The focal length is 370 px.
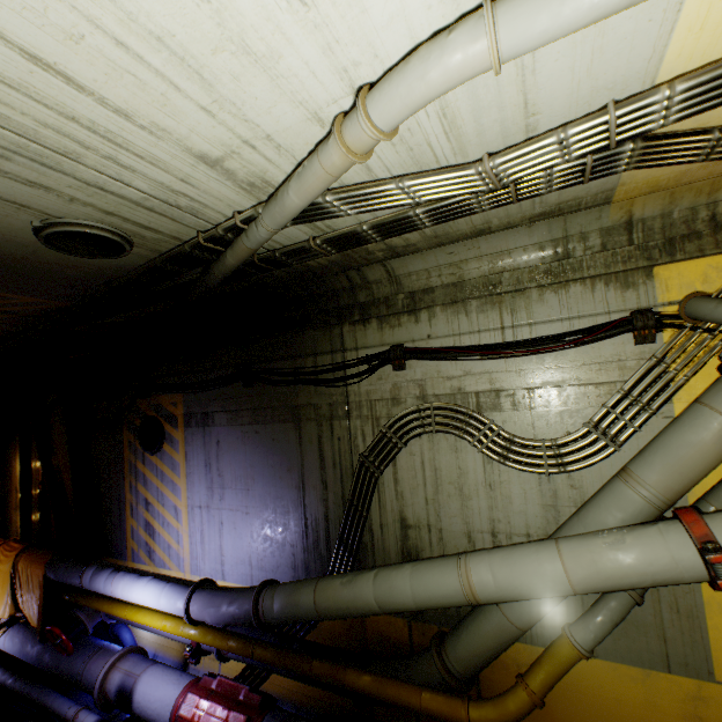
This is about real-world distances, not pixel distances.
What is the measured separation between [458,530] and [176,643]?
663cm

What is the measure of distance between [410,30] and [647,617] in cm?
591

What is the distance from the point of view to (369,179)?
3.29m

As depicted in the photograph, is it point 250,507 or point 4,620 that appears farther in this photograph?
point 4,620

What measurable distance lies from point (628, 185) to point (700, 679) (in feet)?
17.2

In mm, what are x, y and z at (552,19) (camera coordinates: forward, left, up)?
(1694, -868, 1548)

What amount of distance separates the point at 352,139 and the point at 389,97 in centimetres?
36

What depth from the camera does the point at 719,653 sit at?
12.8 ft

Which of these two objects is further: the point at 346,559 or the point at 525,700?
the point at 346,559

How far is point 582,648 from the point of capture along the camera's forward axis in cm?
381

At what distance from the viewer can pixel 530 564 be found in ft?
12.0

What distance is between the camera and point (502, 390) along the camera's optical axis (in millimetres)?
4946

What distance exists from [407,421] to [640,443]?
278 centimetres

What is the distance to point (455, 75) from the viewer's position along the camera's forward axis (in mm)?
1935

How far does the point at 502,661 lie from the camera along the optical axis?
15.8 feet

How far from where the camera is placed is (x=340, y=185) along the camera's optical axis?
11.0 ft

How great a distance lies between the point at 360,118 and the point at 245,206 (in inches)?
66.3

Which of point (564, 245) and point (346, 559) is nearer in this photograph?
point (564, 245)

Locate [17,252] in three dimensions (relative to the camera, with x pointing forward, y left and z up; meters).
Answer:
(4.10, 3.81, 1.20)

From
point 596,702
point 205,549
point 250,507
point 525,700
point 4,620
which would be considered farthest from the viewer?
point 4,620

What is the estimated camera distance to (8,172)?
278cm

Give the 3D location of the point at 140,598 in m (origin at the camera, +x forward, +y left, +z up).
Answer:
(6.21, 3.73, -4.03)

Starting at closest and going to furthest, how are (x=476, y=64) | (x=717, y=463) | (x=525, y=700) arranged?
(x=476, y=64) → (x=717, y=463) → (x=525, y=700)
